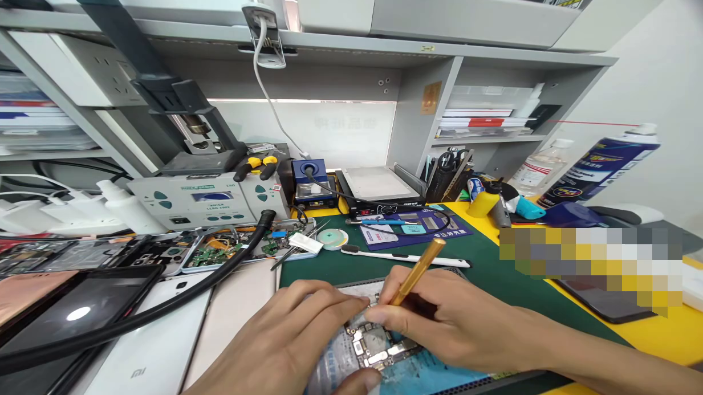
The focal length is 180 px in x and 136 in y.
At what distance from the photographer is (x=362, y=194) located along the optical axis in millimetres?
361

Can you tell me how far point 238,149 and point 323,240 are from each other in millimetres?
257

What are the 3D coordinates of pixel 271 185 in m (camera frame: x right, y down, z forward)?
(-0.124, -0.024, 0.285)

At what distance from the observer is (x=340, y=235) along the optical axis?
0.30 meters

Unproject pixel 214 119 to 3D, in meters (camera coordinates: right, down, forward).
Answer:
(-0.197, -0.148, 0.262)

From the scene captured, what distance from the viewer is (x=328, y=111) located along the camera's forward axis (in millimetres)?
444

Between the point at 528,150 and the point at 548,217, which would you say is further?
the point at 528,150

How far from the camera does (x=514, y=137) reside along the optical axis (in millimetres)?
407

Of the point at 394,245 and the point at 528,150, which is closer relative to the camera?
the point at 394,245

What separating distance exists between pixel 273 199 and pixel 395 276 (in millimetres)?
238

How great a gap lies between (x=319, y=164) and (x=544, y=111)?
53.1cm

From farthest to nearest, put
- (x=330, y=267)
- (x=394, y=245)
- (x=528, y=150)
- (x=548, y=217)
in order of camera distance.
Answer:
(x=528, y=150), (x=548, y=217), (x=394, y=245), (x=330, y=267)

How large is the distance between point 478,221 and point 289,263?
1.208 ft

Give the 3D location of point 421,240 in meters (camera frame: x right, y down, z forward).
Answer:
(0.120, 0.096, 0.311)

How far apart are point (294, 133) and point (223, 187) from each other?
274 millimetres

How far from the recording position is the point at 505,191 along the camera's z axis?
40.2 centimetres

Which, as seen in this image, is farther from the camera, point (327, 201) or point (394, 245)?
point (327, 201)

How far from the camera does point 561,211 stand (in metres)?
0.33

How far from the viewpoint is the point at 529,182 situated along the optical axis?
0.44 meters

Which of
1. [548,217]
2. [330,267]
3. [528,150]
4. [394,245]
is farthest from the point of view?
[528,150]

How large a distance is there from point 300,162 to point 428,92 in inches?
12.08

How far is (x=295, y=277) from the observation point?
0.834 feet

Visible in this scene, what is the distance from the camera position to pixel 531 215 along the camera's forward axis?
13.83 inches
